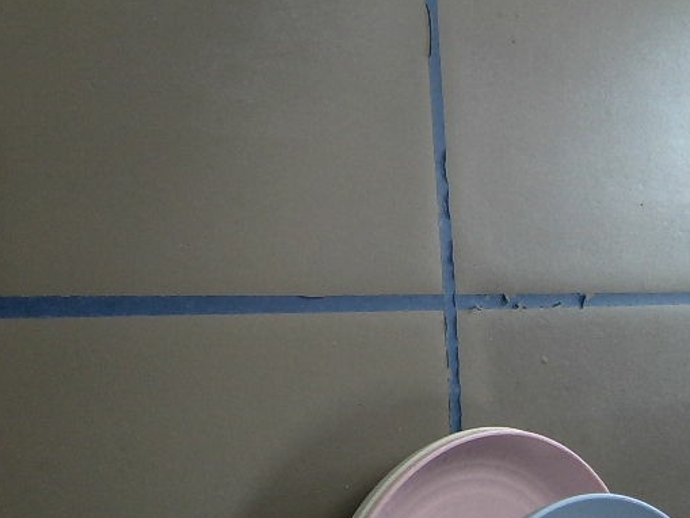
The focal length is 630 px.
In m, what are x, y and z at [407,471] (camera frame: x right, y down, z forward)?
(0.033, 0.111, 0.332)

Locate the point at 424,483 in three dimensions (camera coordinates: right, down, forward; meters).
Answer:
(0.045, 0.126, 0.357)

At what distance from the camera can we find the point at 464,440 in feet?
1.142

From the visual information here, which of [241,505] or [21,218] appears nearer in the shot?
[21,218]

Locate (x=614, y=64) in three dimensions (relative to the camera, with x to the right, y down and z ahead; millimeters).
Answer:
(219, -158, 516)

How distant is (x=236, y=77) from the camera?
0.346 m

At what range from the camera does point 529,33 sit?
0.469 meters

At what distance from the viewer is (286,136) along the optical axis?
357mm

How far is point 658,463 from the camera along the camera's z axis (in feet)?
1.610

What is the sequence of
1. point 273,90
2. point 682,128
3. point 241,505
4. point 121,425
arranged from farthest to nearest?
1. point 682,128
2. point 273,90
3. point 241,505
4. point 121,425

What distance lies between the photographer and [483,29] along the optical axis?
44.5 cm

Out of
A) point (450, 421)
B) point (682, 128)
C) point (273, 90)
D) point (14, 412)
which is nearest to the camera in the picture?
point (14, 412)

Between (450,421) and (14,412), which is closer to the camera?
(14,412)

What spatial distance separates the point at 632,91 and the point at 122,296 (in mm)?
437

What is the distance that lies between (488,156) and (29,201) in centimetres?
28.8

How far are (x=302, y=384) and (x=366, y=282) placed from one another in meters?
0.071

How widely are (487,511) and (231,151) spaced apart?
10.22 inches

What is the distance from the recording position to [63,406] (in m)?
0.285

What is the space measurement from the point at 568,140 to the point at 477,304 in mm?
157

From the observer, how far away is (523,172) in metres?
0.450

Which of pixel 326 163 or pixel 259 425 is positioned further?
pixel 326 163

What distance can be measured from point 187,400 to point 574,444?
0.920 ft

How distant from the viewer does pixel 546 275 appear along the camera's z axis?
0.451m
